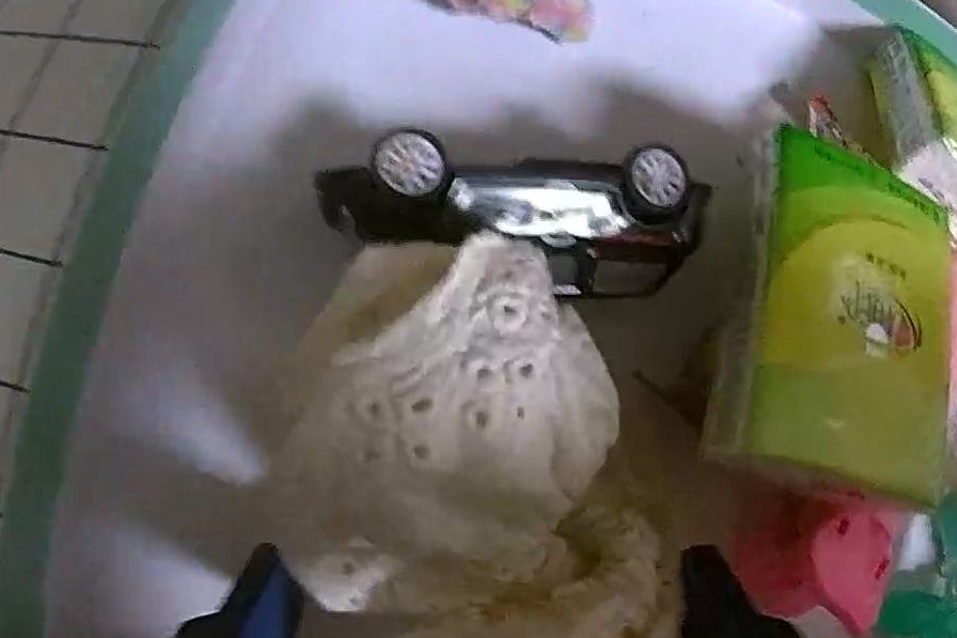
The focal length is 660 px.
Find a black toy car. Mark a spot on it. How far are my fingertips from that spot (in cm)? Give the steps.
Where the fingertips would meet: at (479, 558), depth ≈ 13.1 cm
Black toy car: at (612, 228), depth ≈ 10.2 cm
Forward = object depth - fingertip depth = 10.2 - 13.1 = -2.9 cm
Right of the fingertips ≈ 2.1 cm
Down from the fingertips ≈ -6.0 cm
Straight-line distance = √(forward² + right² + down²) = √((-2.9)² + 2.1² + (-6.0)²) = 7.0 cm
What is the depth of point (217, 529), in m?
0.113
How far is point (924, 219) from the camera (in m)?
0.094
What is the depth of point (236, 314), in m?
0.117
